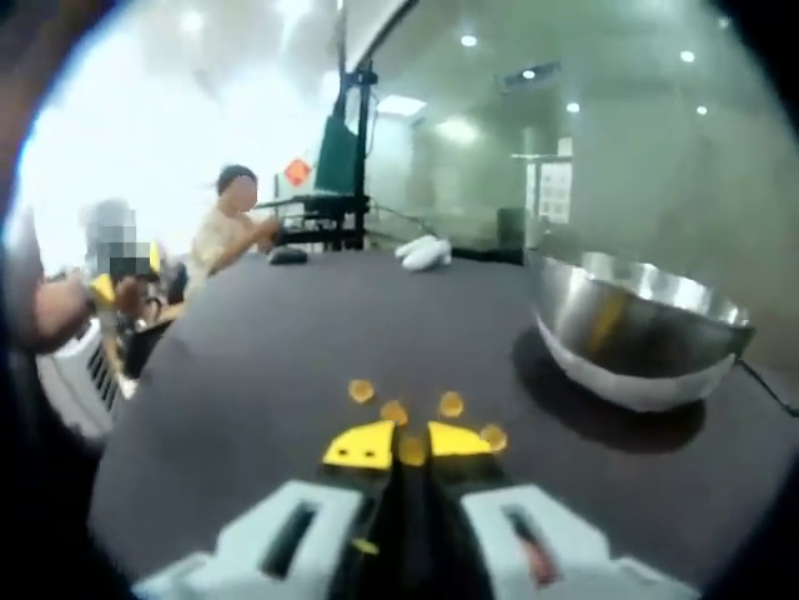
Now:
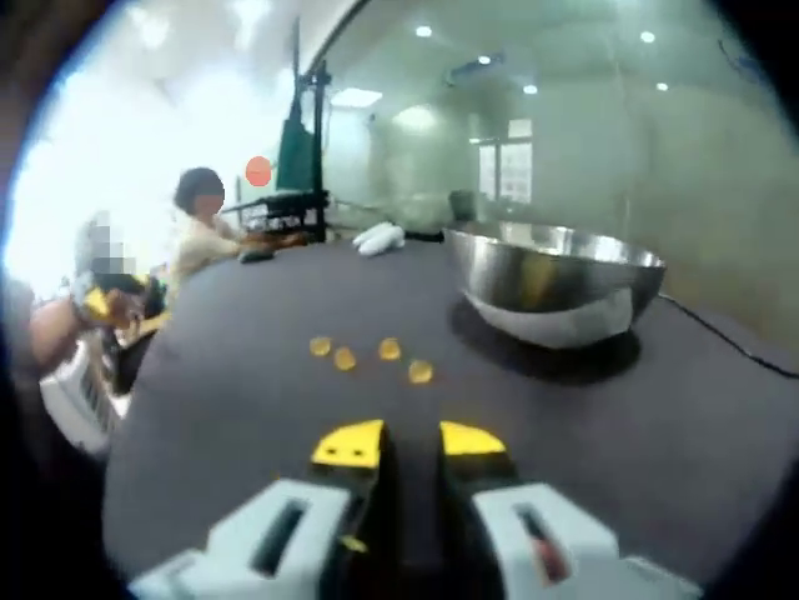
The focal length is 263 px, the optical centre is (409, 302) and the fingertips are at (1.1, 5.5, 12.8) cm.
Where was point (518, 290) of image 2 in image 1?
[596, 333]
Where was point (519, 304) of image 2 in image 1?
[595, 349]
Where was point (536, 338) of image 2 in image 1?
[602, 390]
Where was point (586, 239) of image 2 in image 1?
[665, 280]
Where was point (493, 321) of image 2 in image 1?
[563, 368]
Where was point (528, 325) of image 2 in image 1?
[598, 375]
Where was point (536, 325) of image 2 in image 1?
[606, 376]
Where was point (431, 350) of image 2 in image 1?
[473, 386]
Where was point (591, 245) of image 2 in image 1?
[670, 287]
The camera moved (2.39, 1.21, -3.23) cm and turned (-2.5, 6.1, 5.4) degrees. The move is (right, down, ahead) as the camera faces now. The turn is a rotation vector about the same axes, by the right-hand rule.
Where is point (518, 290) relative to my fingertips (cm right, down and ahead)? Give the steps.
Match in image 1: (596, 333)
Lens distortion: too large to triangulate
Depth ≈ 14.7 cm
Right of the camera ≈ 6.5 cm
Down from the camera ≈ -0.7 cm
Offset = (right, down, depth) − fingertips = (6.5, -0.7, 14.7) − (1.1, 5.5, 12.8) = (5.4, -6.2, 1.9) cm
Would closing now pinch that exact spot? no
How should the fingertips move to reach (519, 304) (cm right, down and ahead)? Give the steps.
Match in image 1: (595, 349)
Lens distortion: too large to triangulate
Depth ≈ 15.3 cm
Right of the camera ≈ 6.8 cm
Down from the camera ≈ 0.1 cm
Offset = (right, down, depth) − fingertips = (6.8, 0.1, 15.3) − (1.1, 5.5, 12.8) = (5.7, -5.4, 2.5) cm
Would closing now pinch that exact spot? no
